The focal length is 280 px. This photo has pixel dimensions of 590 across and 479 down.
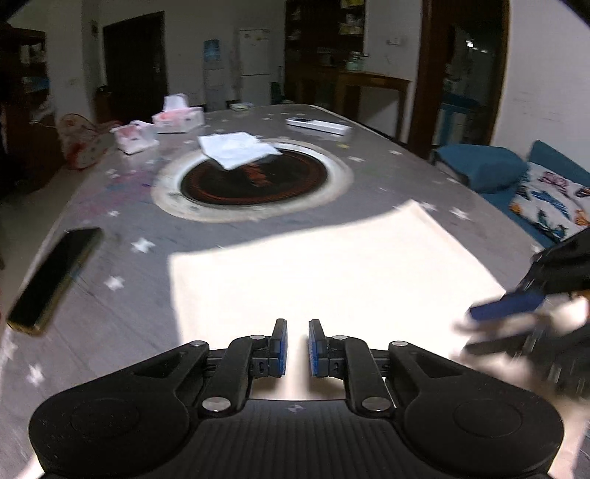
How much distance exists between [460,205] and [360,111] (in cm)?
286.6

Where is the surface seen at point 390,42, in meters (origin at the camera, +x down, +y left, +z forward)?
(-2.058, -0.887, 1.881)

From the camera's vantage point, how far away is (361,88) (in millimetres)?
2516

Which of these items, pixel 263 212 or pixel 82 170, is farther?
pixel 82 170

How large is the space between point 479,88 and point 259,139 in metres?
3.704

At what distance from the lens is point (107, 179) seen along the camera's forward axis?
418mm

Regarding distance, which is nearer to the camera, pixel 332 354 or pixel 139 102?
pixel 332 354

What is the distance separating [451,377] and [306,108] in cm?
93.1

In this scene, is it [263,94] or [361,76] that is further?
[263,94]

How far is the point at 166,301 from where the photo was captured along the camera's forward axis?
0.686 feet

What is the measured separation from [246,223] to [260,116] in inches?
22.50

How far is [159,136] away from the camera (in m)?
0.609

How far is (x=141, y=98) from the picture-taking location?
3316 mm

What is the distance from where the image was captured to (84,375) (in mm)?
148

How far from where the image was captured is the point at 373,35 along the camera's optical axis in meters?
2.014

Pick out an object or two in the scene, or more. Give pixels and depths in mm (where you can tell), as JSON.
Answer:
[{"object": "dark phone", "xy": [55, 280]}, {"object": "grey star-patterned table", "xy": [122, 236], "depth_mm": 279}, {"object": "pale garment", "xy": [332, 273], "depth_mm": 230}, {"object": "round black hotplate", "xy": [254, 181], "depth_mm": 387}]

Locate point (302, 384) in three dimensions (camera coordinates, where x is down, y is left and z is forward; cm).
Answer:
(7.7, -0.4, 15.7)

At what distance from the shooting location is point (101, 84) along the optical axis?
9.008ft
